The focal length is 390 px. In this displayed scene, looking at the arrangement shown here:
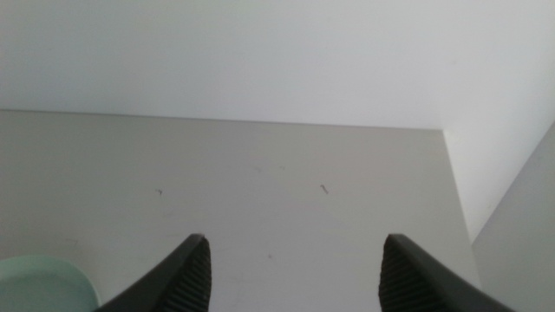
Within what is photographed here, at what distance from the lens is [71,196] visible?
518mm

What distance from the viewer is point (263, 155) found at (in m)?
0.556

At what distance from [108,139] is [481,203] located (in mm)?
627

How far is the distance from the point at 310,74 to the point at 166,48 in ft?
0.634

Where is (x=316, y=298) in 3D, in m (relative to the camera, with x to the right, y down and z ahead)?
(0.040, 0.150, 0.412)

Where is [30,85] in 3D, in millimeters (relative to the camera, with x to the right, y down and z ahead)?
(-366, -104, 585)

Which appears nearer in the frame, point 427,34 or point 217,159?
point 427,34

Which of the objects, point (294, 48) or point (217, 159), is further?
point (217, 159)

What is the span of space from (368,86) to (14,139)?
1.716 feet

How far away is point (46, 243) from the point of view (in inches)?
18.43

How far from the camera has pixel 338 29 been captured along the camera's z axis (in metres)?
0.472

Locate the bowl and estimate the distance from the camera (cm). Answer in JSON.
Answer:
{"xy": [39, 282], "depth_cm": 42.5}

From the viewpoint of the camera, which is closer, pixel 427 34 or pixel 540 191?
pixel 427 34

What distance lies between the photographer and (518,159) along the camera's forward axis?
605 mm

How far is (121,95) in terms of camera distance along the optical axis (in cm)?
58.4

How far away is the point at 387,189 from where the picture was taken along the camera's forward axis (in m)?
0.515

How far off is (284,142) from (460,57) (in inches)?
10.06

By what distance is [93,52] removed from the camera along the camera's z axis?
20.93 inches
